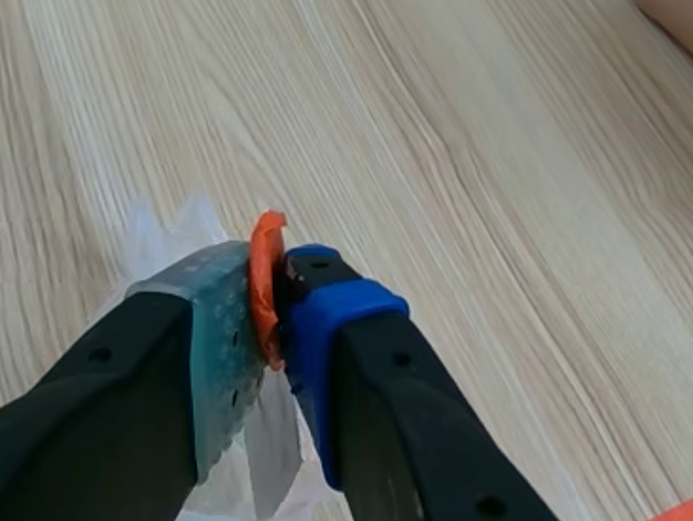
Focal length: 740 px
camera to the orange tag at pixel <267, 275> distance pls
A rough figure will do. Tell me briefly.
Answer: 0.12 m from the camera.
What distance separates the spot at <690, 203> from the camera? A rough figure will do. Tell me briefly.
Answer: It's roughly 0.39 m from the lens.
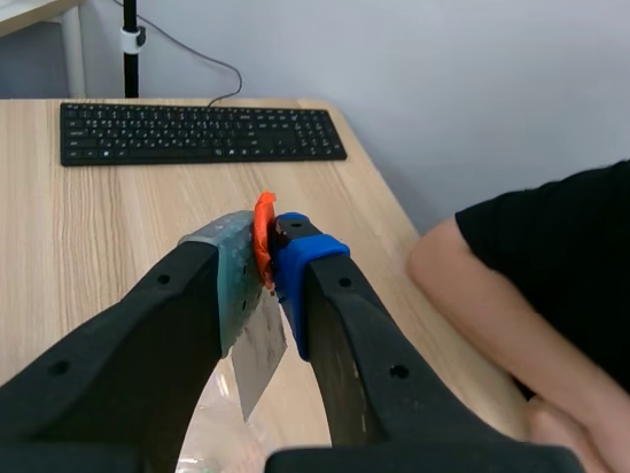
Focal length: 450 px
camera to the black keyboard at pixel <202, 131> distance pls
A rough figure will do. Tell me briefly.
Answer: 0.66 m from the camera.
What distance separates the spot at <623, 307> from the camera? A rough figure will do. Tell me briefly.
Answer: It's roughly 0.47 m from the lens.
